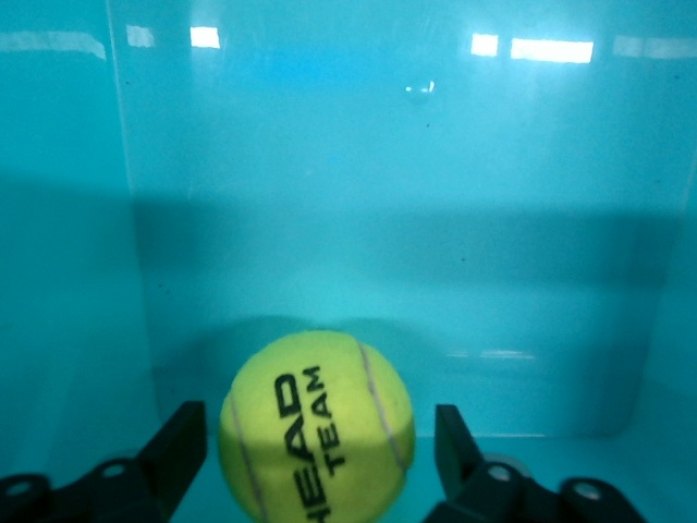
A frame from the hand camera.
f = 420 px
Of the point at x=76, y=453 and the point at x=144, y=471, the lower depth value goes to the point at x=144, y=471.
Of the point at x=364, y=172 and the point at x=197, y=446, the lower depth value goes to the point at x=197, y=446.
Of the point at x=603, y=486 and the point at x=655, y=457, the lower depth value goes to the point at x=603, y=486.
The distance between the lens and the point at x=665, y=210 is 16.7 cm.
As the crow flies, the point at x=76, y=453 to the point at x=197, y=446 is 4.1 cm.
The vector from the point at x=665, y=210 to the point at x=364, y=172 has a length of 12.2 cm.
The straight-line distance between the point at x=603, y=486 and the point at x=655, y=457 is 10.3 cm.
